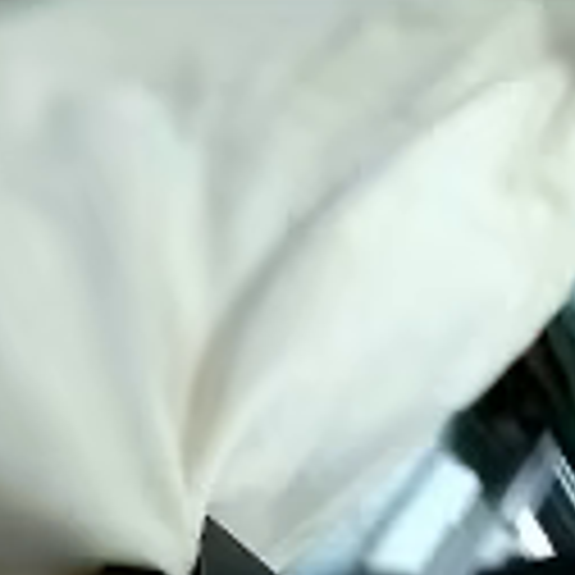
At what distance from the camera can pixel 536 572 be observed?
2.393 ft

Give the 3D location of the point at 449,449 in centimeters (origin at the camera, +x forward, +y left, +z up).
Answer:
(79.4, -11.6, -11.7)

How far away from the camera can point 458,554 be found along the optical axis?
30.24 inches

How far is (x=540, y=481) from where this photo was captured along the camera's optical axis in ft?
2.751

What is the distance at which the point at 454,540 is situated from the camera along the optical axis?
2.532ft

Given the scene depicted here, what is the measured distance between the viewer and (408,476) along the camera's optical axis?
75.5cm

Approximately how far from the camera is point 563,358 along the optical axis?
0.845 meters

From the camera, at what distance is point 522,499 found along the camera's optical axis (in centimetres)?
81.9

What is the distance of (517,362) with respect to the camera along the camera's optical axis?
33.39 inches

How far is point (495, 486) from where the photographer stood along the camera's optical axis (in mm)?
818
